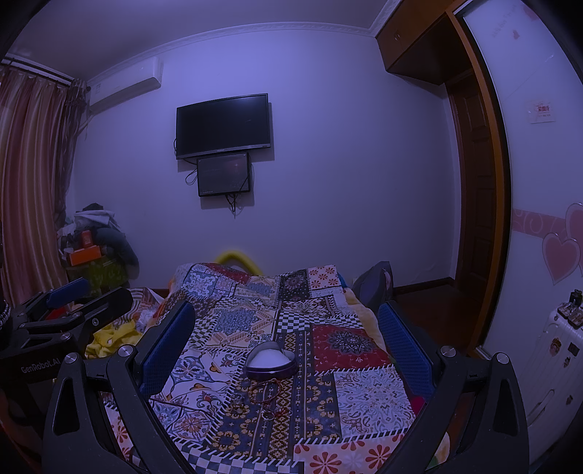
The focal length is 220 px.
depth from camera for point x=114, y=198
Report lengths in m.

1.57

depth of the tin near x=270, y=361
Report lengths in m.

0.41

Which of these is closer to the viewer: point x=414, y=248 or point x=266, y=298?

point x=266, y=298

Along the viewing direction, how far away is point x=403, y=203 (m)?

1.68

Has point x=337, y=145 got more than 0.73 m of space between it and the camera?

yes

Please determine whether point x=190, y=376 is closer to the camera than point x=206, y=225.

yes

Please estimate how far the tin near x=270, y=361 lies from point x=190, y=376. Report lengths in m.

0.17

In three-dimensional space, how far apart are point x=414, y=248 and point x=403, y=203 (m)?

0.43

